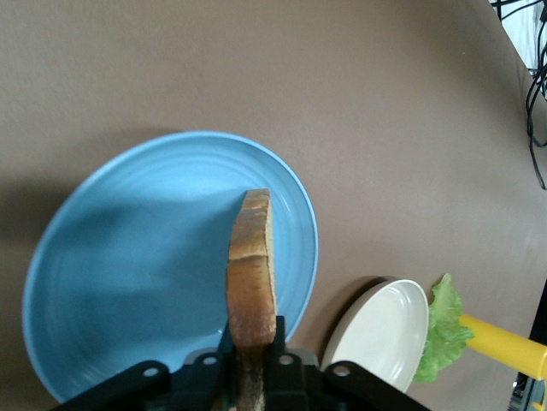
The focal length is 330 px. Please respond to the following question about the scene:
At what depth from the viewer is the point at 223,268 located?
0.837 feet

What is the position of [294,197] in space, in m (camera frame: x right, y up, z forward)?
(0.014, 0.009, 0.261)

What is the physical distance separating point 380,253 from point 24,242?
1.123 ft

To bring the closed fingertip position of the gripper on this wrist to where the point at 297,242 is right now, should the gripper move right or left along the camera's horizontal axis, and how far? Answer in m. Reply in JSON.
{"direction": "right", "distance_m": 0.028}

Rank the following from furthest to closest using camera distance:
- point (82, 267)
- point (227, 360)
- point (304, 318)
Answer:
point (304, 318) > point (82, 267) > point (227, 360)

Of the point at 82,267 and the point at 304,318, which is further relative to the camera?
the point at 304,318

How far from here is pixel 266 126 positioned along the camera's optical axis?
25.9 cm

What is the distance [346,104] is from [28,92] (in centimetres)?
24.3

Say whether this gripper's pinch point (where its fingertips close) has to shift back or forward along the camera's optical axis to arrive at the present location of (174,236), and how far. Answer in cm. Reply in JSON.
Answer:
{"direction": "forward", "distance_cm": 6.0}

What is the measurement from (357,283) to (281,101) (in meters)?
0.224

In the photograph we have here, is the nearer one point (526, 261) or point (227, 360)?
point (227, 360)

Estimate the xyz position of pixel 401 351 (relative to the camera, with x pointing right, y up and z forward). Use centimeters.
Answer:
(17.4, -19.8, 45.8)

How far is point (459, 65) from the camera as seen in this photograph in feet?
1.404

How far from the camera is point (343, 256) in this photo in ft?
1.152

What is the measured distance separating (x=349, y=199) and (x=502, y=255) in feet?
1.802

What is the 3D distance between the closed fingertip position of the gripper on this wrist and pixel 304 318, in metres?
0.179

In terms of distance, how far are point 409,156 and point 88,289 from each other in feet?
1.161

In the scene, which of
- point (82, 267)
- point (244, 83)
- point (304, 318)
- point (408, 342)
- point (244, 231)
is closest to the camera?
point (244, 231)

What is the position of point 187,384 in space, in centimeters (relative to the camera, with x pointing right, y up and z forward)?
(-2.8, -5.5, 10.3)

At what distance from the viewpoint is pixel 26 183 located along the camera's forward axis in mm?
172

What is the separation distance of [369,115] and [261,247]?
25.0 cm

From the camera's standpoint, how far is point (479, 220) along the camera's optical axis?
57.4cm

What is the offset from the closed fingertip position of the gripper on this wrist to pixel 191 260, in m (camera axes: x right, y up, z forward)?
(-0.050, 0.026, 0.072)

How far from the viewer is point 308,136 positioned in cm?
28.9

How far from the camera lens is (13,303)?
0.179 m

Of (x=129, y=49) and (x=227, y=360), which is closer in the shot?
(x=227, y=360)

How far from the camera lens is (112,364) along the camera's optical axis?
212 mm
